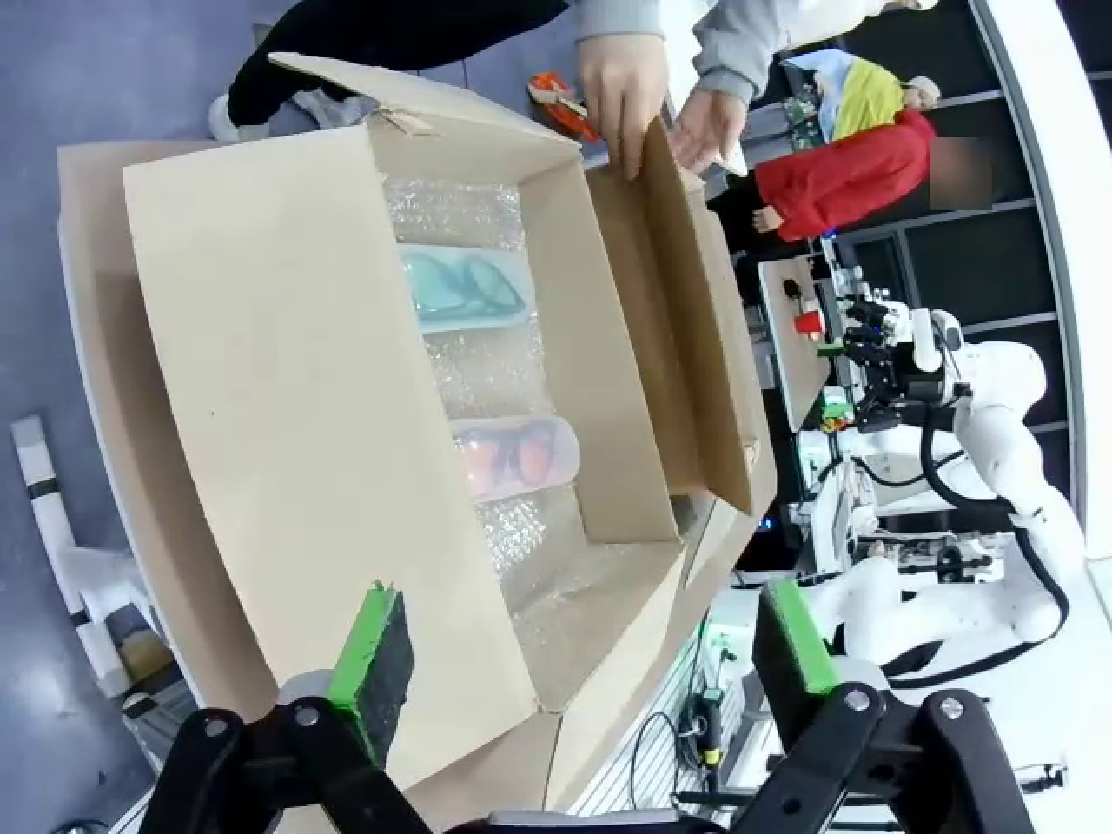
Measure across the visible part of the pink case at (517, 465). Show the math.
Real span: about 6.6 cm
Edges: (514, 416), (519, 495)
Apparent span = sqrt((519 - 514)^2 + (495 - 416)^2) = 79 px
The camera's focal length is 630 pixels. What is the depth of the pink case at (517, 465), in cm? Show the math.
Depth = focal length * real span / apparent span = 630 * 6.6 / 79 = 52.6 cm
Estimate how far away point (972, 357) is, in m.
0.71
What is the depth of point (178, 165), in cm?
23.3
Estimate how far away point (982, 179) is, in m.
3.67
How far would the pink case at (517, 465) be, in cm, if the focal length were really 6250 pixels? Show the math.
Depth = focal length * real span / apparent span = 6250 * 6.6 / 79 = 522.2 cm
